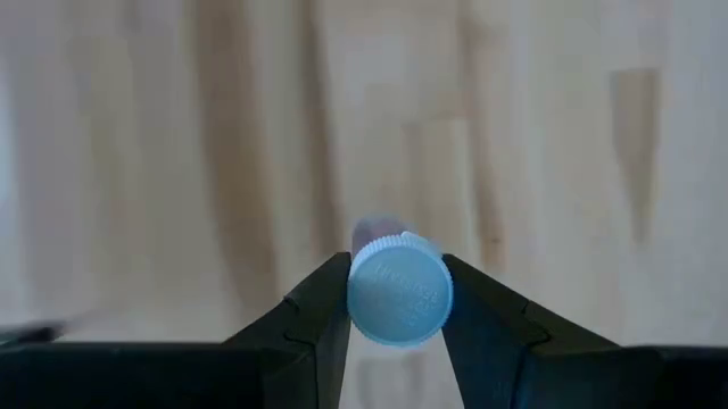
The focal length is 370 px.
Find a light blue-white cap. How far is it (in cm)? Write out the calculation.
Position in the image: (400, 280)
Edge pixels: (399, 234), (399, 345)
Apparent size = 345 - 234 = 111 px
Real size ≈ 2.8 cm
Distance = focal length × real size / apparent size = 370 × 2.8 / 111 = 9.3 cm
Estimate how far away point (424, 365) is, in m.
0.247
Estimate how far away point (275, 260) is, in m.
0.247
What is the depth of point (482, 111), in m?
0.238
